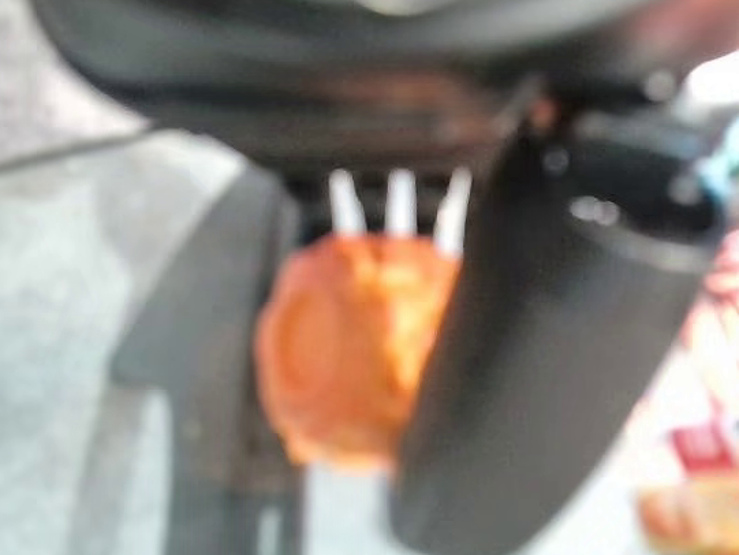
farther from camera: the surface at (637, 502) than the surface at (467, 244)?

yes

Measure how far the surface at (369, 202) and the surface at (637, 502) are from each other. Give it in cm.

38.6 centimetres

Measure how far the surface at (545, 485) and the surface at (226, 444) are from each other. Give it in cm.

14.4 centimetres

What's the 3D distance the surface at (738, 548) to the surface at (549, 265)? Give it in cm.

40.9 centimetres

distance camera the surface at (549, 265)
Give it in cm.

4.3 centimetres

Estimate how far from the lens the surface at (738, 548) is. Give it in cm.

28.0 centimetres

